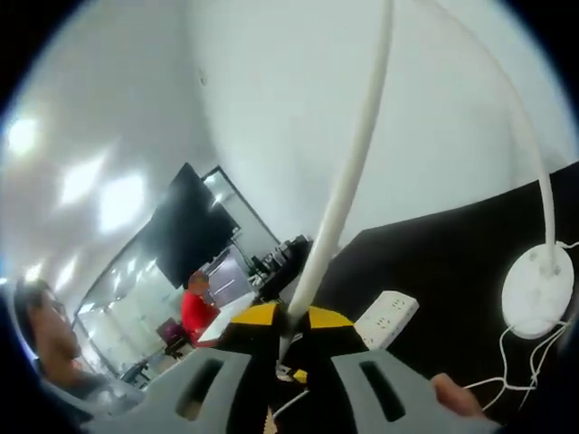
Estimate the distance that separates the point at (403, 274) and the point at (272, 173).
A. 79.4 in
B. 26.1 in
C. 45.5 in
C
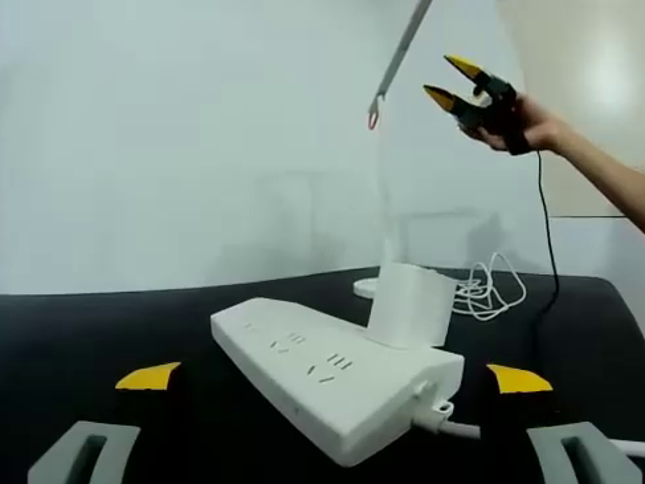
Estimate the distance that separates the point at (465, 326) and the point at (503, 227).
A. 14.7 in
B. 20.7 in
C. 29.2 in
B
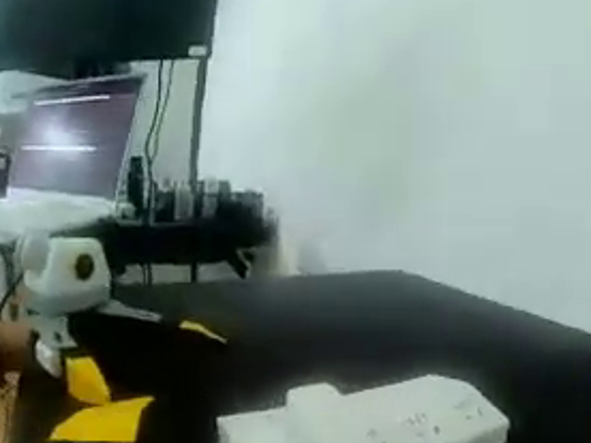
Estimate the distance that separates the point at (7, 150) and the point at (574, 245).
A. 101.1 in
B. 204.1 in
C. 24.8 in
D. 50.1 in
A
